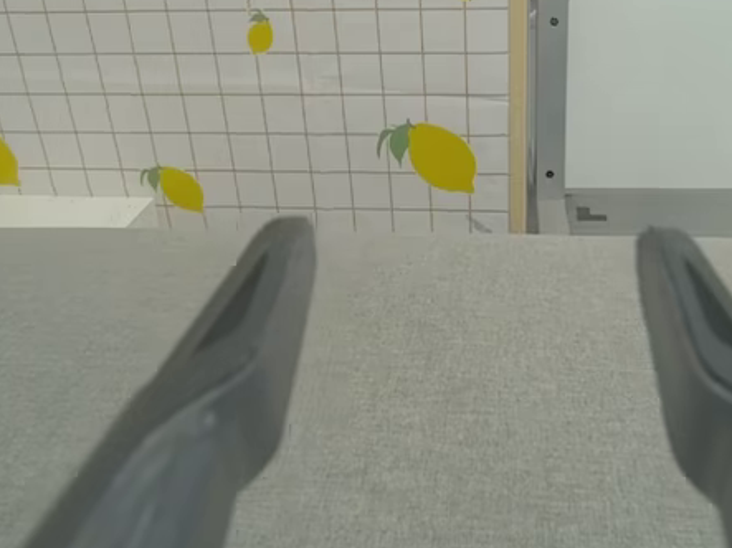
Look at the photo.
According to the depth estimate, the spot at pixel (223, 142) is 102.8 centimetres from the camera.
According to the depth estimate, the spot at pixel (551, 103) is 108.7 centimetres from the camera.
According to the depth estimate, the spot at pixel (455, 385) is 34.5 centimetres from the camera.
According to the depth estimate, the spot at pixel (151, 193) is 108.8 centimetres from the camera.
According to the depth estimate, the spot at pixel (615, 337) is 36.8 centimetres from the camera.
